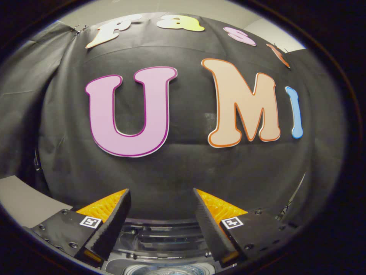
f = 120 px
**Question:** Please determine how far apart the black cloth wall at (163, 172) and the spot at pixel (79, 100) are. Use a full sentence.
**Answer:** A straight line from the black cloth wall at (163, 172) to the spot at pixel (79, 100) would be 37.3 centimeters long.

**Question:** Along the viewing direction, how far away is the black cloth wall at (163, 172)? Use a full sentence.
**Answer:** From where the picture was taken, the black cloth wall at (163, 172) is about 32.4 centimeters away.

**Question:** Which is the more faraway one, the spot at pixel (134, 55) or the spot at pixel (100, 203)? Use a full sentence.
**Answer:** Measured from the camera, the farther of the spot at pixel (134, 55) and the spot at pixel (100, 203) is the spot at pixel (134, 55).

**Question:** The spot at pixel (96, 145) from the spot at pixel (134, 55), distance? Use a full sentence.
**Answer:** Measured in 3D, the distance from the spot at pixel (96, 145) to the spot at pixel (134, 55) is 34.5 centimeters.

**Question:** Depth to the spot at pixel (235, 113), please. Answer in a sentence.
**Answer:** The distance between the camera and the spot at pixel (235, 113) comes out to 31.3 centimeters.

